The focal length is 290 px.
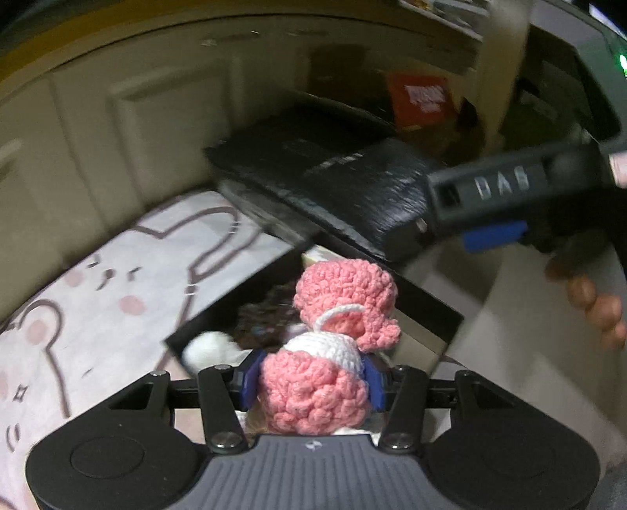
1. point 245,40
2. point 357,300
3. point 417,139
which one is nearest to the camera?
point 357,300

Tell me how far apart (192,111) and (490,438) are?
50.3cm

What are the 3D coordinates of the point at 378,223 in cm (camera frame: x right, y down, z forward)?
(7.2, -7.0, 31.2)

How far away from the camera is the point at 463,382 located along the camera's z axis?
0.286 feet

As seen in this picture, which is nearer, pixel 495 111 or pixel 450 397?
pixel 450 397

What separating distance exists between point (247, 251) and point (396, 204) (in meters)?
0.199

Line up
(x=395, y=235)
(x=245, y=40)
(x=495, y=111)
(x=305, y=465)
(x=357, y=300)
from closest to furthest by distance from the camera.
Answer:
(x=305, y=465), (x=357, y=300), (x=395, y=235), (x=245, y=40), (x=495, y=111)

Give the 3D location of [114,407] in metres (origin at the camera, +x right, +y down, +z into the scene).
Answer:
(-0.061, 0.037, 0.069)

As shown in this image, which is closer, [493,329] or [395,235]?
[395,235]

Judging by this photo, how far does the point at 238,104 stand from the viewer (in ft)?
1.390

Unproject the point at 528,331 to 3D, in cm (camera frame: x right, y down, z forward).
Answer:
(49.0, 10.1, 53.0)

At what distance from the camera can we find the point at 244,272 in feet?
1.161

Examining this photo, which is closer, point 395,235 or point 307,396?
point 307,396

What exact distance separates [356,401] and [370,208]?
0.838ft

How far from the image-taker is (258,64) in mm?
392

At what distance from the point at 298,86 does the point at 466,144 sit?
0.561 m

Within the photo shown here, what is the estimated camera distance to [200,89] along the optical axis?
35.3 cm

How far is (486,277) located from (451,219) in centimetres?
62.7

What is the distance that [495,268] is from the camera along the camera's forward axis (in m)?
0.633

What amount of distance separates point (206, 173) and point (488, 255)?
2.240 ft

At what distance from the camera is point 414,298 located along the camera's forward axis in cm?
27.1

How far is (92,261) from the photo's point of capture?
350 mm

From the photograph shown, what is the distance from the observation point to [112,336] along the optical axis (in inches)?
11.22
